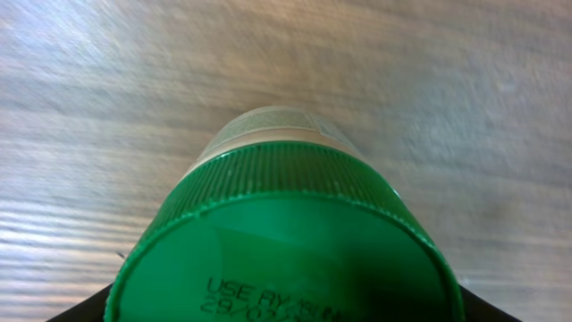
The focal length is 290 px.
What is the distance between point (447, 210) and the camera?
164mm

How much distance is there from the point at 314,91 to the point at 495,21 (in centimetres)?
9.2

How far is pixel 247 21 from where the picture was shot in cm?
12.2

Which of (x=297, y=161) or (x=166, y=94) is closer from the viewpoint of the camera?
(x=297, y=161)

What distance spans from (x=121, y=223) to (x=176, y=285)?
0.343 ft

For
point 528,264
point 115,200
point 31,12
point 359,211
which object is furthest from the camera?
point 528,264

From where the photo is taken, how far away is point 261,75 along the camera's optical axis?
0.130 meters

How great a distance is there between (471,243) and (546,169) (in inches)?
2.33

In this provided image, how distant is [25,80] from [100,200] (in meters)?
0.059

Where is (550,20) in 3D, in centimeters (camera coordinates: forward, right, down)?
(13.9, 12.7, -6.8)

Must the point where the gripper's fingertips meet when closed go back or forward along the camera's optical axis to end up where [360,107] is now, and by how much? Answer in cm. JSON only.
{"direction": "forward", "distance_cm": 4.5}

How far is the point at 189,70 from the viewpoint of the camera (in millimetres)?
125

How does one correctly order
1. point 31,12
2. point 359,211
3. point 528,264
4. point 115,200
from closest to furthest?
point 359,211, point 31,12, point 115,200, point 528,264

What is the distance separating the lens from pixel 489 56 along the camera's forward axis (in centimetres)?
14.0

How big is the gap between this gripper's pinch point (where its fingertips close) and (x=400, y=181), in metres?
0.089

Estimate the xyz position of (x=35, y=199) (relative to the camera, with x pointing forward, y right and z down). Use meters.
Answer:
(0.134, -0.117, 0.017)

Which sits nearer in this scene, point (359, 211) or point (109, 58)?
point (359, 211)

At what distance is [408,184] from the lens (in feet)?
0.513

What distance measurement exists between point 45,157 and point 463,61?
200mm

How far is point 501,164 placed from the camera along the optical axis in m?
0.160

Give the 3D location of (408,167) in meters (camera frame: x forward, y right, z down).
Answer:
(0.153, 0.064, 0.003)

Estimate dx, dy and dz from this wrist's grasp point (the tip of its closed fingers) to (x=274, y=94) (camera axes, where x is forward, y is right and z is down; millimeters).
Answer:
(38, -5, -65)

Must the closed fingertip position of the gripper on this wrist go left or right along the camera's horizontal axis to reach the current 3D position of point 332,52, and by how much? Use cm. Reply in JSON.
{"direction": "right", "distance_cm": 2.2}

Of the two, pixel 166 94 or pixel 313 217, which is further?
pixel 166 94

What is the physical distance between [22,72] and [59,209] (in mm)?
62

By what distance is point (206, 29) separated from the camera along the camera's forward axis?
0.399 feet

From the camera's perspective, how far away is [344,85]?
0.136 meters
